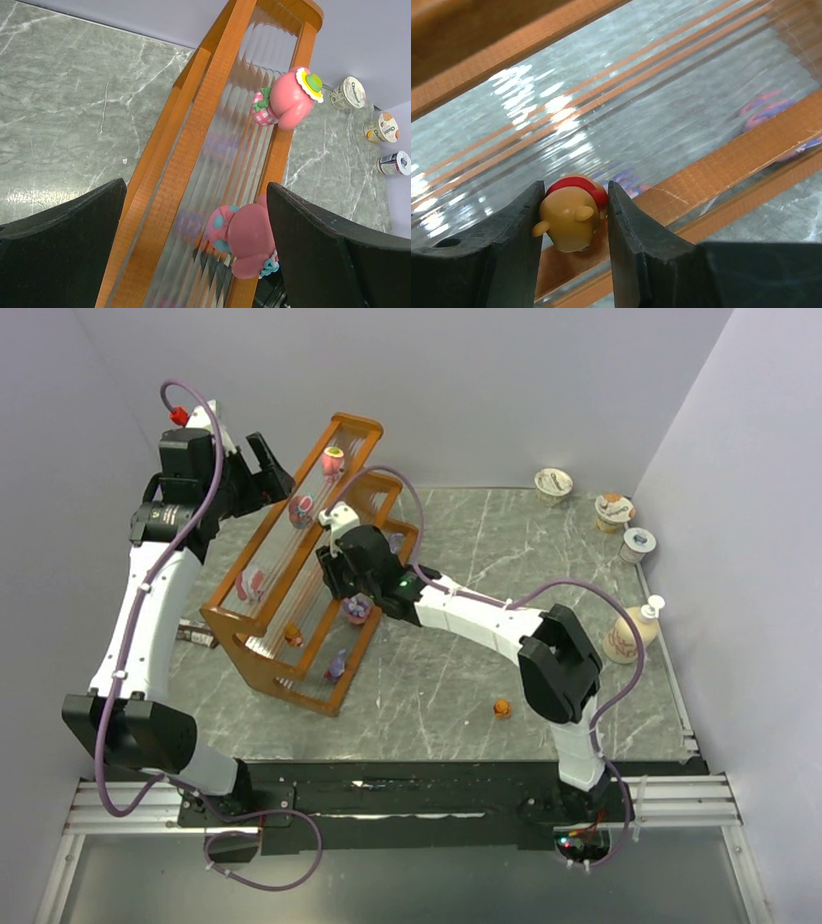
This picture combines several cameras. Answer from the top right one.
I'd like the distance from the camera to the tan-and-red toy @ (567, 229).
12.1 cm.
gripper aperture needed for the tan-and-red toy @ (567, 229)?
2.7 cm.
